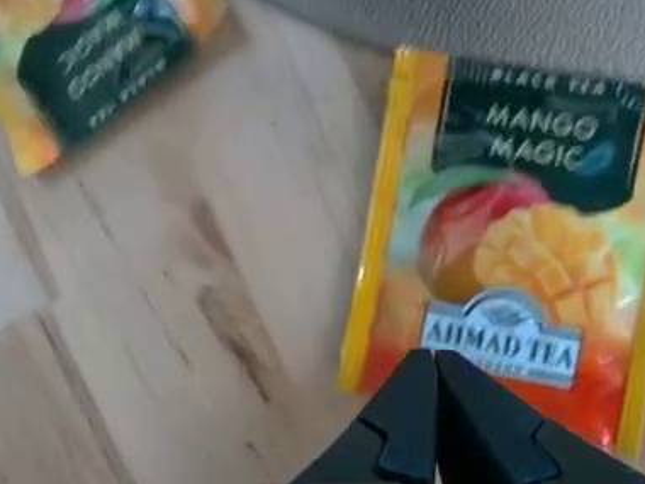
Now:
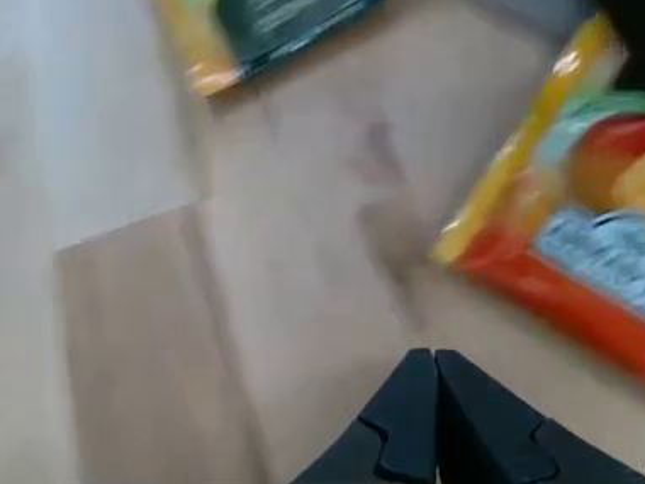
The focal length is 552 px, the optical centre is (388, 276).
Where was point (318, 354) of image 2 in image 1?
[184, 435]
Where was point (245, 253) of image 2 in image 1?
[100, 347]
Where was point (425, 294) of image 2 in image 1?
[269, 368]
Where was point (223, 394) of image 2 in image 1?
[109, 483]
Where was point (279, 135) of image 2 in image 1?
[106, 219]
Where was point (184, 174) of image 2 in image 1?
[25, 272]
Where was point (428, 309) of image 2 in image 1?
[274, 382]
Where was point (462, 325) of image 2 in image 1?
[307, 393]
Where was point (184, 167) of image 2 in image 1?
[23, 265]
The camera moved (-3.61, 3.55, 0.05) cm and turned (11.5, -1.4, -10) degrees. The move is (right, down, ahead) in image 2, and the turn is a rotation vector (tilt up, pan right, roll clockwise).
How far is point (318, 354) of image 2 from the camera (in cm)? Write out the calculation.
In image 1: (184, 435)
Lens distortion: small
Corrected for the turn = (184, 435) rotated by (-11.5, 1.4, 10) degrees = (148, 520)
Shift in x = 148 − 318 = -170 px
Pixels from centre = 148 − 388 = -240 px
Depth = (focal length × move right − pixels from centre × move ahead) ÷ shift = (552 × (-3.61) − (-240) × 0.05) ÷ (-170) = (-1992.72 − (-12)) ÷ (-170) = -1980.72 ÷ (-170) = 11.7 cm
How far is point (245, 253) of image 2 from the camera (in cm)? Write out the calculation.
In image 1: (100, 347)
Lens distortion: small
Corrected for the turn = (100, 347) rotated by (-11.5, 1.4, 10) degrees = (89, 409)
Shift in x = 89 − 245 = -156 px
Pixels from centre = 89 − 388 = -299 px
Depth = (focal length × move right − pixels from centre × move ahead) ÷ shift = (552 × (-3.61) − (-299) × 0.05) ÷ (-156) = (-1992.72 − (-14.95)) ÷ (-156) = -1977.77 ÷ (-156) = 12.7 cm
